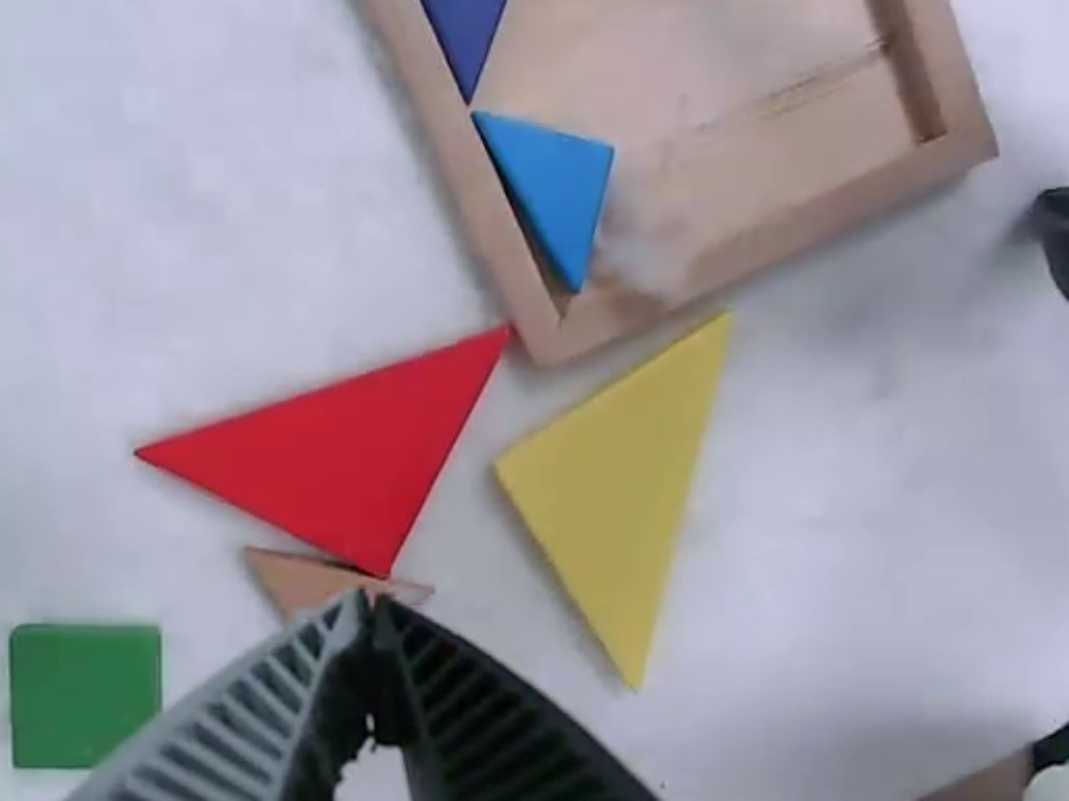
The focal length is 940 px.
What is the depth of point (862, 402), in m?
0.24
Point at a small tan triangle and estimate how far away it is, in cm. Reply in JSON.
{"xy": [310, 579], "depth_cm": 23.9}
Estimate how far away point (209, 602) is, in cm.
24.2
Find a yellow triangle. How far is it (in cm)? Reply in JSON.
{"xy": [620, 485], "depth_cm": 23.3}
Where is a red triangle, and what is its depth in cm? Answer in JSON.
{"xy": [342, 454], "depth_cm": 23.1}
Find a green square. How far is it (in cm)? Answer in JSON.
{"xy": [88, 689], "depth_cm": 23.4}
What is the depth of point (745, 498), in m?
0.24
